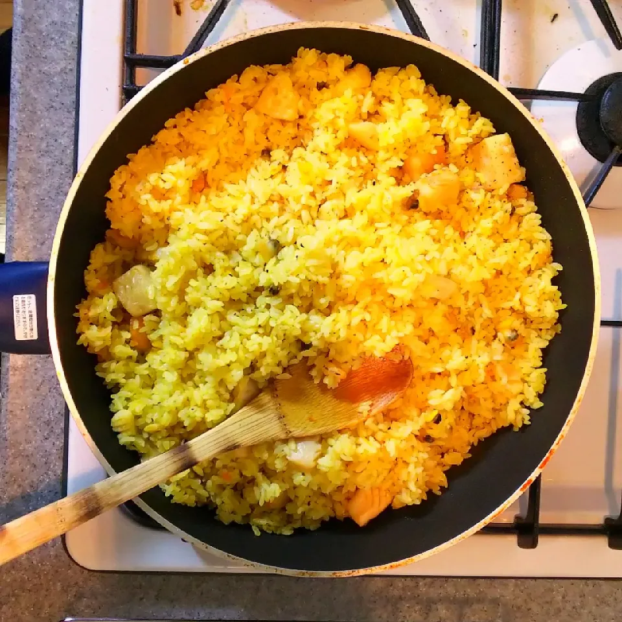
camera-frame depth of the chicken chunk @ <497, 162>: 50.1 centimetres
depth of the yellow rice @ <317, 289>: 48.9 centimetres
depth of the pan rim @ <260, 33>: 46.8 centimetres
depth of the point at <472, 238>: 50.2 centimetres
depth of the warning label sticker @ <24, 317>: 48.0 centimetres
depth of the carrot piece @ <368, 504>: 49.4 centimetres
